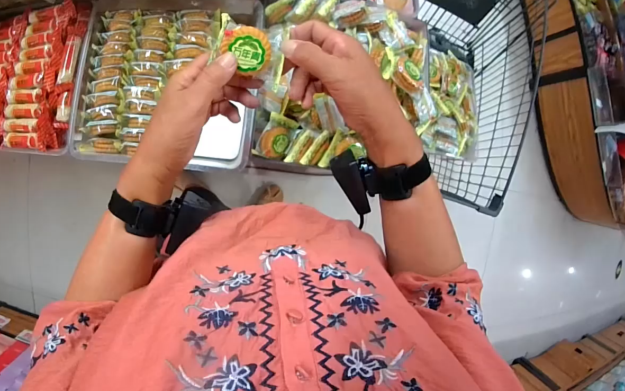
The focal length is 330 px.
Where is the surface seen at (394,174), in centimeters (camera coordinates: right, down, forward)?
(8.3, -2.1, 31.9)

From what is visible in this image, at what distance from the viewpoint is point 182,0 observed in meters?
0.477

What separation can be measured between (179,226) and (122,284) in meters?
0.088

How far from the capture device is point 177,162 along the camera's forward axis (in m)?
0.295

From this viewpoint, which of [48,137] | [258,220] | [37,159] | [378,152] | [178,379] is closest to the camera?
[178,379]

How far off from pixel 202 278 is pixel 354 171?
189 mm

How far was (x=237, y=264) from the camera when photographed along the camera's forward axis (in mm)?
289

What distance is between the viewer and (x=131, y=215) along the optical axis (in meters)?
0.281

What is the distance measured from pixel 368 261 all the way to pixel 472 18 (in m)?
0.973

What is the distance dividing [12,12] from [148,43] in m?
0.324

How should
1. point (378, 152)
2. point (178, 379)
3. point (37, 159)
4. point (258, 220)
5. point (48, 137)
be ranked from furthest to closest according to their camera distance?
point (37, 159)
point (48, 137)
point (258, 220)
point (378, 152)
point (178, 379)

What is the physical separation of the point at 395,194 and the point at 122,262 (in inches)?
11.26

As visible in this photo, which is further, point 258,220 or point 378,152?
point 258,220

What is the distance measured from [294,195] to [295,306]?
3.763 feet

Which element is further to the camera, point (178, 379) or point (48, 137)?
point (48, 137)

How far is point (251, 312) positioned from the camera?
216 millimetres

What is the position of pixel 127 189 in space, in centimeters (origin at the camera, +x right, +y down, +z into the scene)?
(-17.7, -0.7, 27.8)

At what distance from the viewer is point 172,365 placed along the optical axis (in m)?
0.159

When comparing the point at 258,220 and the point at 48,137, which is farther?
the point at 48,137

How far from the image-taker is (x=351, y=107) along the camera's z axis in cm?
30.3

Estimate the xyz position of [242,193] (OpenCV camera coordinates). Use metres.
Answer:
(-0.271, -0.007, 1.243)

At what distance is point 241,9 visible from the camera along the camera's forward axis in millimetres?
509

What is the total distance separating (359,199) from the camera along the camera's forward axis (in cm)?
36.8
